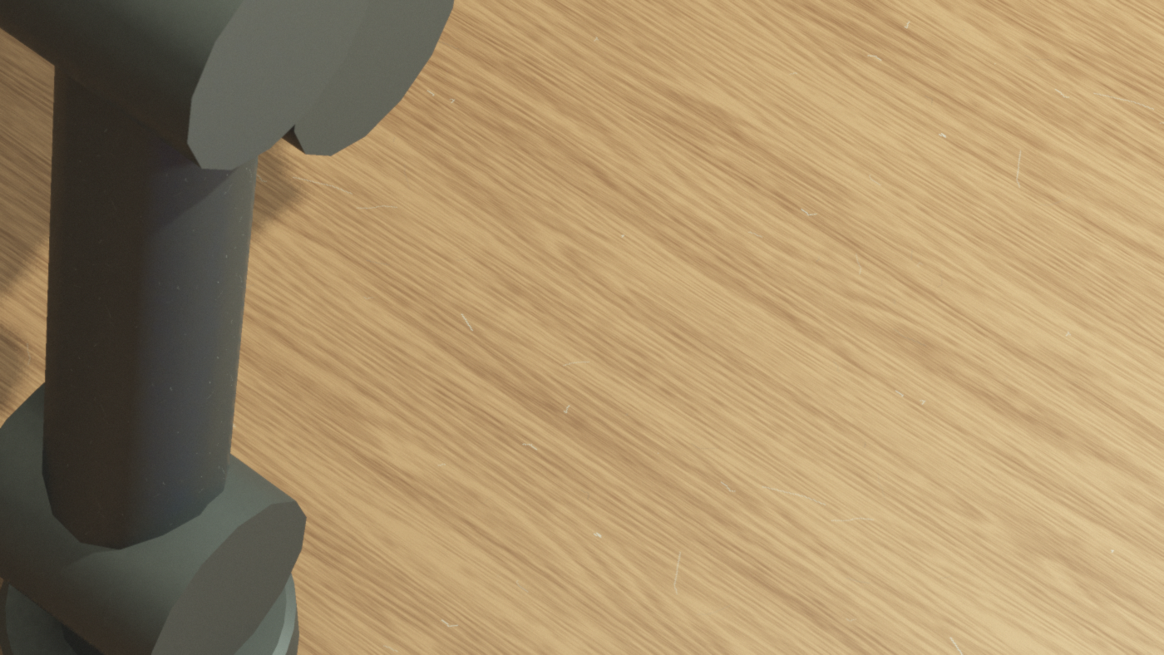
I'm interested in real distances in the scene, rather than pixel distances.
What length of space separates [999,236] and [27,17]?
2.004 ft

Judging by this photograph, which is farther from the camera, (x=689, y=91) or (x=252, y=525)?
(x=689, y=91)

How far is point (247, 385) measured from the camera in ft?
5.57

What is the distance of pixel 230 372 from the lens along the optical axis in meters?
1.44

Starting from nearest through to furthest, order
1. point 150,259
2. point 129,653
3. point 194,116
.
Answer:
point 194,116 < point 150,259 < point 129,653

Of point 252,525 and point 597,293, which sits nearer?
point 252,525

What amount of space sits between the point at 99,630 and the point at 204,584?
4.9 centimetres

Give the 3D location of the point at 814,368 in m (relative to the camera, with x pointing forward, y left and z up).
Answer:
(1.706, -0.106, -0.019)

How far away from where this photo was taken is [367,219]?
1.74 metres

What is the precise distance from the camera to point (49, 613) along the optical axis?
5.041ft

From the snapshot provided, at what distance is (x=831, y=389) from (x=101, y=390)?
0.41 metres

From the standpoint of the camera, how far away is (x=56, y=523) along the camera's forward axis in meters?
1.50

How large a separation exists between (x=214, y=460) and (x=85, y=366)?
0.09 metres

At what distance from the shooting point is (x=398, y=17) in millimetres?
1421

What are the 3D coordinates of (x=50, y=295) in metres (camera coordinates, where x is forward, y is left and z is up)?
(1.413, 0.201, 0.012)

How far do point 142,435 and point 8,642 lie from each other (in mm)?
195

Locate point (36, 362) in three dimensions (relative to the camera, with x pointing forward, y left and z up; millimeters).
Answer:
(1701, 248, -16)

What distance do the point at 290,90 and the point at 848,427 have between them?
0.47 metres

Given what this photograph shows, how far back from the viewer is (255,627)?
1567mm

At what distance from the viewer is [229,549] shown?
149.4 centimetres

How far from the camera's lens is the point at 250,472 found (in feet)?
5.01

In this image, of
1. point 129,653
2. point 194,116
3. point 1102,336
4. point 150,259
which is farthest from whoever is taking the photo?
point 1102,336
